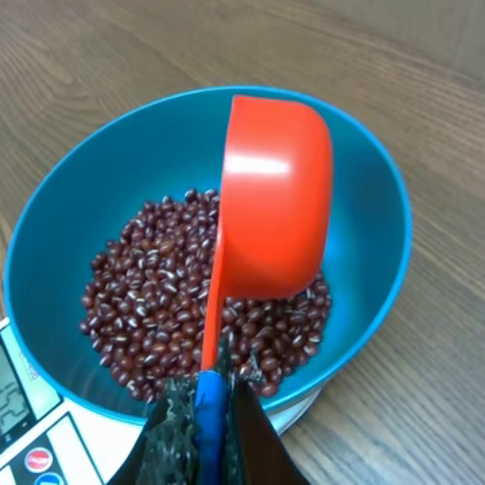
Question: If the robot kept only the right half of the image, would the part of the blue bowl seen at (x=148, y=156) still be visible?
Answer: No.

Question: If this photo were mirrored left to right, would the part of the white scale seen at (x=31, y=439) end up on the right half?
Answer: Yes.

